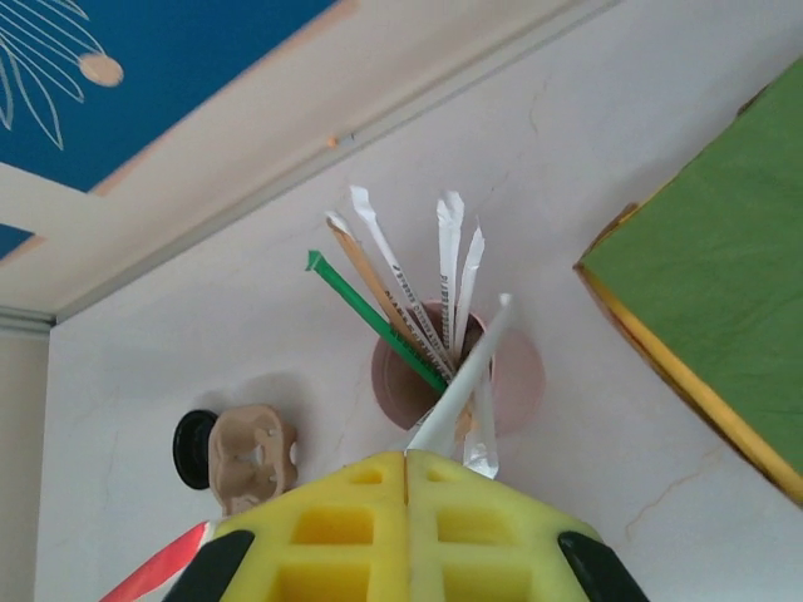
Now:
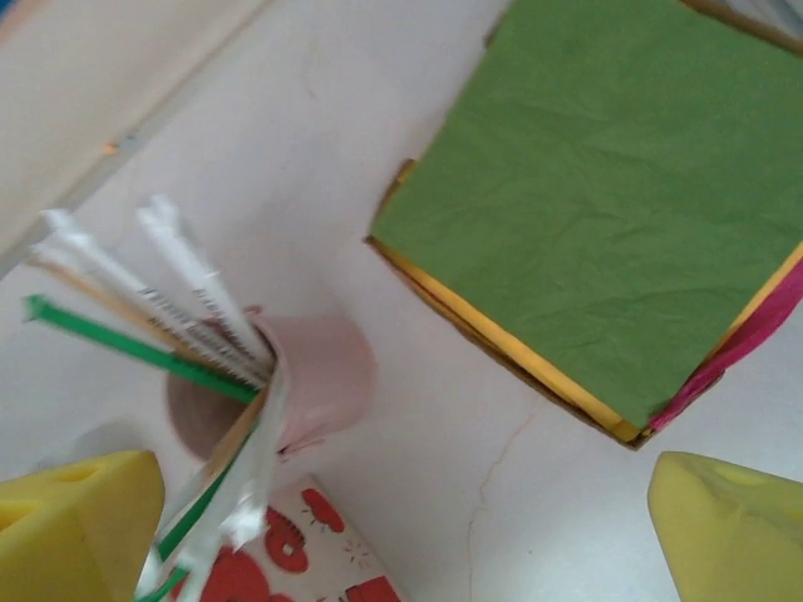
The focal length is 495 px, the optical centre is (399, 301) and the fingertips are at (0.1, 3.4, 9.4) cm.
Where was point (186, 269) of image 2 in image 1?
[449, 257]
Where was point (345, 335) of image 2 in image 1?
[525, 350]
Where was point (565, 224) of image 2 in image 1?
[791, 293]
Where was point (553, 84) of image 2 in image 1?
out of view
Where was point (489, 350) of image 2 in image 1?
[679, 395]
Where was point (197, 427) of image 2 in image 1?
[386, 392]
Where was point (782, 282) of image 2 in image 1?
out of view
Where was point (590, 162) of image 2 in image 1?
out of view
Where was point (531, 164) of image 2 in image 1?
[765, 231]
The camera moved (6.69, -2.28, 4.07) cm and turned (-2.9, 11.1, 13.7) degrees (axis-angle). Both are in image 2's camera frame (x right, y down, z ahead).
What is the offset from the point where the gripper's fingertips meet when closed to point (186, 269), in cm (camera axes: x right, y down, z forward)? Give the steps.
Match in image 1: (449, 257)
Lens distortion: small
Corrected for the turn = (449, 257) rotated by (2.9, -11.1, -13.7) degrees = (339, 232)
Disparity in x = 339 - 186 = 153 px
Pixels from centre = 339 - 399 = -60 px
Depth = (focal length · move right - pixels from centre · move ahead) / disparity = (495 · 6.69 - (-60) · 4.07) / 153 = (3311.55 - (-244.2)) / 153 = 3555.75 / 153 = 23.2 cm
Right of the camera = (x - centre x) · depth / focal length = (186 - 399) · 23.2 / 495 = -10.0 cm
Down from the camera = (y - centre y) · depth / focal length = (269 - 301) · 23.2 / 495 = -1.5 cm
From the fingertips = (right, down, depth) - fingertips = (-10.0, -1.5, 23.2) - (0.1, 3.4, 9.4) = (-10.1, -4.9, 13.8) cm
Between the fingers? no
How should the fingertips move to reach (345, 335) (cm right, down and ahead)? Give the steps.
Match in image 1: (525, 350)
Lens distortion: small
Corrected for the turn = (525, 350) rotated by (2.9, -11.1, -13.7) degrees = (432, 305)
Disparity in x = 432 - 345 = 87 px
Pixels from centre = 432 - 399 = 33 px
Depth = (focal length · move right - pixels from centre · move ahead) / disparity = (495 · 6.69 - 33 · 4.07) / 87 = (3311.55 - 134.31) / 87 = 3177.24 / 87 = 36.5 cm
Right of the camera = (x - centre x) · depth / focal length = (345 - 399) · 36.5 / 495 = -4.0 cm
Down from the camera = (y - centre y) · depth / focal length = (335 - 301) · 36.5 / 495 = 2.5 cm
From the fingertips = (right, down, depth) - fingertips = (-4.0, 2.5, 36.5) - (0.1, 3.4, 9.4) = (-4.1, -0.9, 27.1) cm
Between the fingers? no
